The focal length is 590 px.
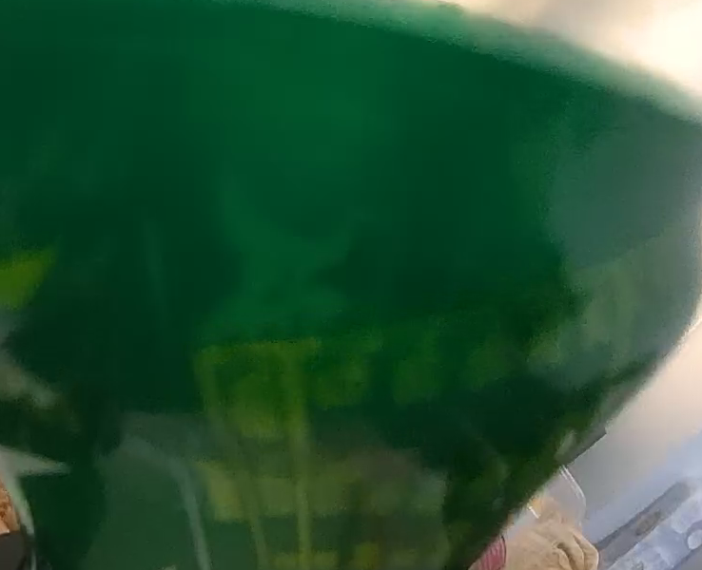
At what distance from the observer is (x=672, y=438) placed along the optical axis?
1331mm

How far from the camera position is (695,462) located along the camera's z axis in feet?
4.33

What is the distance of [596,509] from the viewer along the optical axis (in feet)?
4.60

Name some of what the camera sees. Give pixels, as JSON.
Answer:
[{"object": "clear plastic bottle", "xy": [304, 294]}]

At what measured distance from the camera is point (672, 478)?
1.34 m
